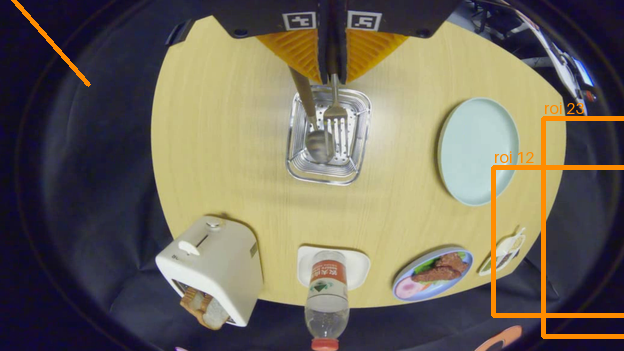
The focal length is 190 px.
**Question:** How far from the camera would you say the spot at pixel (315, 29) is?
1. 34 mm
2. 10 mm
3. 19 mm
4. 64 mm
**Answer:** 4

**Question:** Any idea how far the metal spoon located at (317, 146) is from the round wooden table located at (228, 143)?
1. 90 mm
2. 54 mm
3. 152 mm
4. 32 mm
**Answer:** 3

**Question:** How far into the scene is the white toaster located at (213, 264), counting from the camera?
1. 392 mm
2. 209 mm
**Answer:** 2

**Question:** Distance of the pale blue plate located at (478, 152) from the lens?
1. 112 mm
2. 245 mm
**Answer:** 2

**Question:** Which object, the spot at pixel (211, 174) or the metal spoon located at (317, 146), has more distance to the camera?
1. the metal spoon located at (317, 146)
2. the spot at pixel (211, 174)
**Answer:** 2

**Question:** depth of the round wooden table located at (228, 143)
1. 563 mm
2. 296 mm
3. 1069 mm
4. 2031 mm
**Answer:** 2

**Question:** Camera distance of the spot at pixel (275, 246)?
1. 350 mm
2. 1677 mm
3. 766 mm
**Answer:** 1

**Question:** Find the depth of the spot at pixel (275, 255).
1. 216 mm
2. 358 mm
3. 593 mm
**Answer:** 2

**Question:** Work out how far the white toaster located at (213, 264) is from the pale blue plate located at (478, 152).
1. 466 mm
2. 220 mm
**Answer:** 1

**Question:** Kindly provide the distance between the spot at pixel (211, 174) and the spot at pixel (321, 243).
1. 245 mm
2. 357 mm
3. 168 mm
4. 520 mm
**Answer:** 1

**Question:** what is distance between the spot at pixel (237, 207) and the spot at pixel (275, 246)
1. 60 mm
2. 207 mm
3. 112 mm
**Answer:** 3

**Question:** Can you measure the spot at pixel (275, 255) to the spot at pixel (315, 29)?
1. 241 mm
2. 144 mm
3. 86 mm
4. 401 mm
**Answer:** 4

